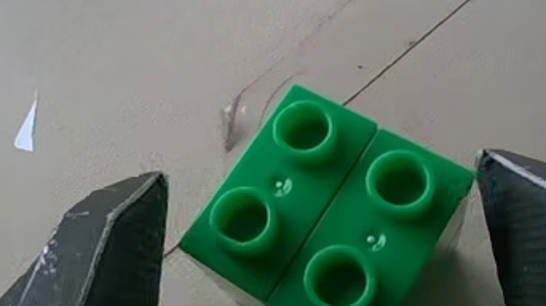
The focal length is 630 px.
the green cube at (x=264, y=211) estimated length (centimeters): 3
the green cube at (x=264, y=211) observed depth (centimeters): 10
